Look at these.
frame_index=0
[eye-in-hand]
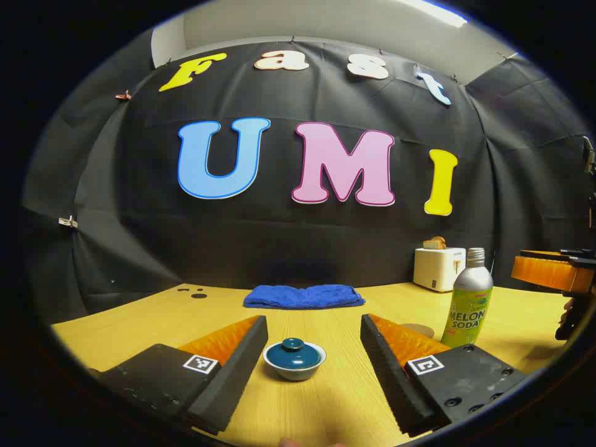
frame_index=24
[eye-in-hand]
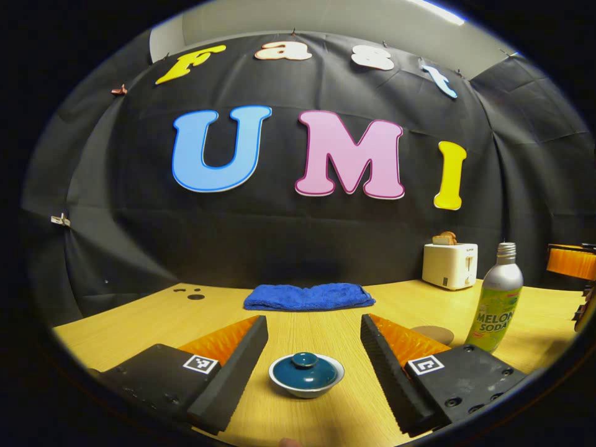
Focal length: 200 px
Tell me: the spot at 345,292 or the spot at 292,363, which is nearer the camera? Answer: The spot at 292,363
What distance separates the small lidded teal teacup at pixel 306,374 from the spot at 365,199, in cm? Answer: 60.0 cm
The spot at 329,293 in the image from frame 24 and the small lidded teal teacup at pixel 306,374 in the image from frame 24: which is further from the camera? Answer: The spot at 329,293 in the image from frame 24
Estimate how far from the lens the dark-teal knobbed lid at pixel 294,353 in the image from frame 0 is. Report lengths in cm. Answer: 19.4 cm
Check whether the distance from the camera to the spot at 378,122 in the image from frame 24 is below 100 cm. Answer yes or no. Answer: Yes
